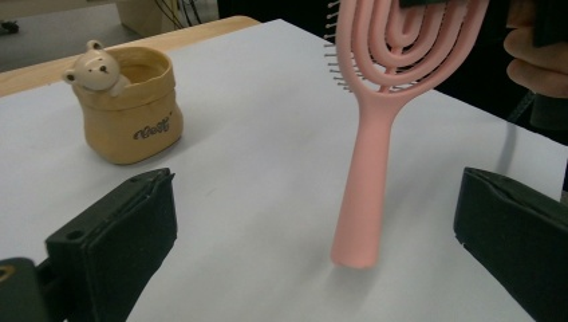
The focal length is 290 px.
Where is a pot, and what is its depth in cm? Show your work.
Pixel: (129, 101)
Endpoints: (83, 113), (173, 78)
Apparent size = sqrt((173 - 83)^2 + (113 - 78)^2) = 97 px
Physical size ≈ 7.6 cm
Distance from the camera = focal length * physical size / apparent size = 290 * 7.6 / 97 = 22.7 cm
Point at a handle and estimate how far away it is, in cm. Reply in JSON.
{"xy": [365, 188], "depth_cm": 17.4}
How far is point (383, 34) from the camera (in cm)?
14.0
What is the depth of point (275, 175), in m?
0.280
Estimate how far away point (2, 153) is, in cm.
25.7
